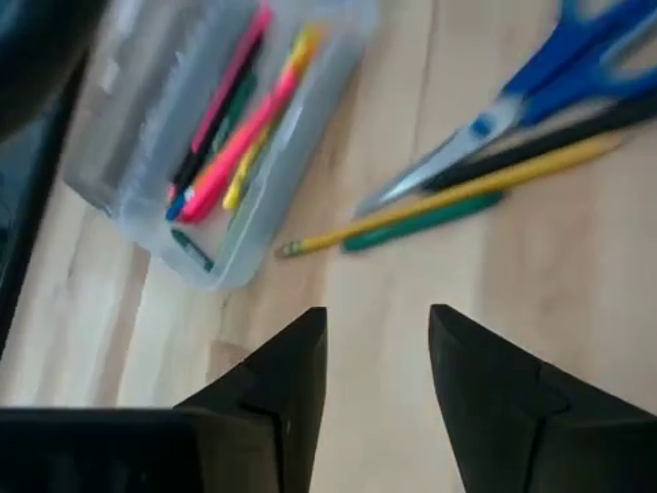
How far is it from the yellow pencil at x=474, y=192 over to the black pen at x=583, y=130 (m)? 0.052 m
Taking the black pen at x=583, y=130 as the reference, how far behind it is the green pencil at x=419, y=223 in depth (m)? 0.037 m
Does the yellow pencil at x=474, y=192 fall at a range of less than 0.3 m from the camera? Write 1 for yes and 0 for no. 1
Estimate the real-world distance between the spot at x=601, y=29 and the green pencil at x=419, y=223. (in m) 0.115 m
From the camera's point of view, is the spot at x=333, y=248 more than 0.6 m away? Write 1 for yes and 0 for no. 0
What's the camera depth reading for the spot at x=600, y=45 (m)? 0.189 m
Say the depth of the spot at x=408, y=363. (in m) 0.212 m
